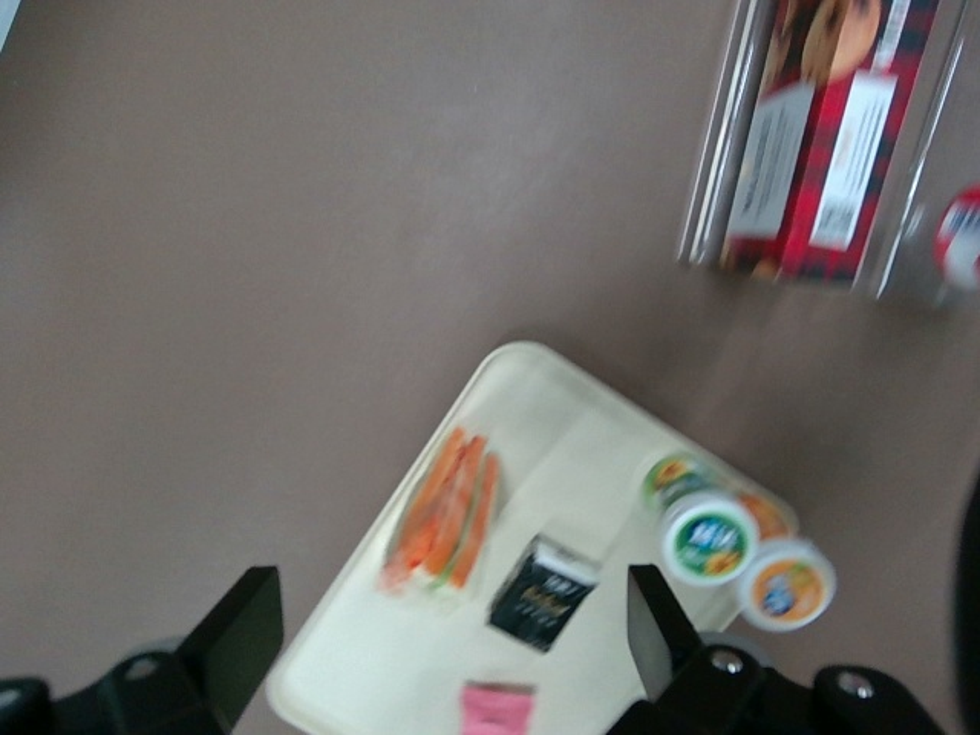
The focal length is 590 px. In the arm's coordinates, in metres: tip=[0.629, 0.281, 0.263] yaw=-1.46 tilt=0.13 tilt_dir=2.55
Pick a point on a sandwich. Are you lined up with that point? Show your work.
Sandwich: at (444, 515)
Where the gripper would land: (515, 359)
Error right in the image: about -0.040 m
Error up in the image: about -0.083 m
Image right, in the arm's axes = (cos(yaw), sin(yaw)) = (cos(-1.46), sin(-1.46)) = (0.111, -0.994)
Image up, in the arm's axes = (-sin(yaw), cos(yaw)) = (0.994, 0.111)
Move = error right * image right + error up * image up = -0.040 * (0.111, -0.994) + (-0.083) * (0.994, 0.111) = (-0.087, 0.031) m
Target = tip + move = (0.629, 0.281) + (-0.087, 0.031) = (0.542, 0.312) m
Distance to move = sqrt((-0.087)^2 + 0.031^2) = 0.092 m
Lined up (within 0.02 m)? 0.092 >= 0.02, so no
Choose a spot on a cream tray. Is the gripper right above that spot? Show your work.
Cream tray: at (356, 659)
Where the gripper would land: (515, 359)
Error right in the image: about -0.133 m
Error up in the image: about -0.249 m
Image right, in the arm's axes = (cos(yaw), sin(yaw)) = (cos(-1.46), sin(-1.46)) = (0.111, -0.994)
Image up, in the arm's axes = (-sin(yaw), cos(yaw)) = (0.994, 0.111)
Move = error right * image right + error up * image up = -0.133 * (0.111, -0.994) + (-0.249) * (0.994, 0.111) = (-0.262, 0.105) m
Target = tip + move = (0.629, 0.281) + (-0.262, 0.105) = (0.367, 0.386) m
Distance to move = sqrt((-0.262)^2 + 0.105^2) = 0.282 m
Lined up (within 0.02 m)? 0.282 >= 0.02, so no
